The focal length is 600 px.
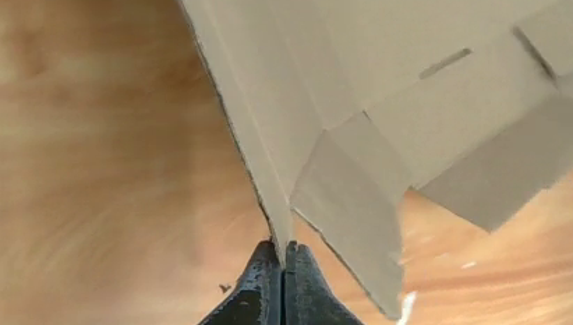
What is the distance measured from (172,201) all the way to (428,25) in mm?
227

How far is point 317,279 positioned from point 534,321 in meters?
0.423

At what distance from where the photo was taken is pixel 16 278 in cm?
30.2

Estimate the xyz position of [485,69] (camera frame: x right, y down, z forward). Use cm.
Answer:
(15.4, -7.2, 46.8)

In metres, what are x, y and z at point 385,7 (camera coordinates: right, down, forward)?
(0.068, -0.107, 0.419)

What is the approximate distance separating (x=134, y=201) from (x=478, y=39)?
292 mm

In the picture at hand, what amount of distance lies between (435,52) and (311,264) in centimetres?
34.7

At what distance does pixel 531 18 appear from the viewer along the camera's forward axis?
50.2cm

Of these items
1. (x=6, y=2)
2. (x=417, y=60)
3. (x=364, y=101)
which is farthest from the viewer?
(x=417, y=60)

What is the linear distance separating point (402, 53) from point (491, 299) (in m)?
0.199

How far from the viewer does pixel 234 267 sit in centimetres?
36.0

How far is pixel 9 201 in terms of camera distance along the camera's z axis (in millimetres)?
306

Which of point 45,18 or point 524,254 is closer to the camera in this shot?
point 45,18

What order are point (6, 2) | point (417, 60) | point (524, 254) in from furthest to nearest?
point (524, 254), point (417, 60), point (6, 2)

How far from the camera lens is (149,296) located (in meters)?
0.333

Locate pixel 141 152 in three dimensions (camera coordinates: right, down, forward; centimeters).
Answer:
(-8.2, -0.5, 34.2)

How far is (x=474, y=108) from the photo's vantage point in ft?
1.493

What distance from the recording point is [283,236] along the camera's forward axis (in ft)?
0.470

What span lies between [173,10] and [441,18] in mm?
200

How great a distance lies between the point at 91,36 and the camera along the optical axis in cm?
33.8

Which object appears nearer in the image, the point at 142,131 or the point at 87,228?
the point at 87,228

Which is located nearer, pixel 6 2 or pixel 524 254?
pixel 6 2

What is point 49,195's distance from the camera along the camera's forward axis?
31.5cm
